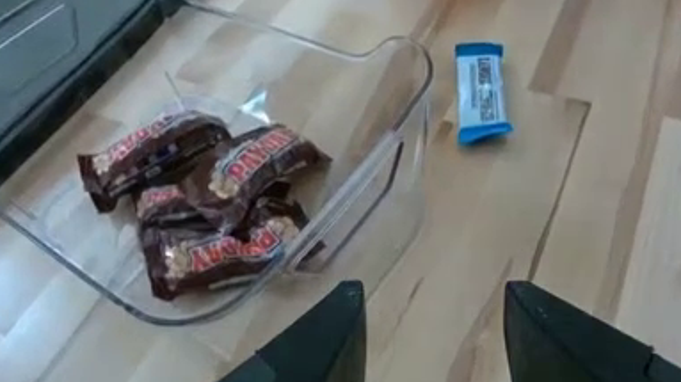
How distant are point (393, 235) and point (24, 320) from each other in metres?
0.219

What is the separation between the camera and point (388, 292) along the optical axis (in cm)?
30.8

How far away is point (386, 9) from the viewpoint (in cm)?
47.0

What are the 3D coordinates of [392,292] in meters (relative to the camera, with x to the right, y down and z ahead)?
(0.028, 0.054, 0.308)

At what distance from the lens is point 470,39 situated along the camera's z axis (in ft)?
1.401

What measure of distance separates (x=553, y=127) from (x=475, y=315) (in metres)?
0.142

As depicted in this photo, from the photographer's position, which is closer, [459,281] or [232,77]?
[459,281]

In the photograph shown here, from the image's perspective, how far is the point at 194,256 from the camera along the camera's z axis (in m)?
0.318

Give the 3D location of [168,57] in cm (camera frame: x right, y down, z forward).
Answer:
(-13.9, -10.8, 48.2)

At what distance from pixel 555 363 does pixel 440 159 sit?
0.940 feet

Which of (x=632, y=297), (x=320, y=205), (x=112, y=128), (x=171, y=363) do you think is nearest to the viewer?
(x=632, y=297)

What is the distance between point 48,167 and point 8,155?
2.9 centimetres

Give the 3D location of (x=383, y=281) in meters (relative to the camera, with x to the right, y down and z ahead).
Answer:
(0.024, 0.049, 0.313)

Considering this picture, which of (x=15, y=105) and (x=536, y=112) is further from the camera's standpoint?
(x=15, y=105)

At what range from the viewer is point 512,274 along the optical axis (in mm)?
300

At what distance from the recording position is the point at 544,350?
0.082m

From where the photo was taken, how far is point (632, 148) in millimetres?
337

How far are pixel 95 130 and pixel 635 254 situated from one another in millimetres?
375

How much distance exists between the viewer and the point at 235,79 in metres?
0.447

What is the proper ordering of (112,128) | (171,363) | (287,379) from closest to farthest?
(287,379), (171,363), (112,128)

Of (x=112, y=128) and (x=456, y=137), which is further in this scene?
(x=112, y=128)

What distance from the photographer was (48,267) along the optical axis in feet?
1.198

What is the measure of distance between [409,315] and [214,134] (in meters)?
0.178
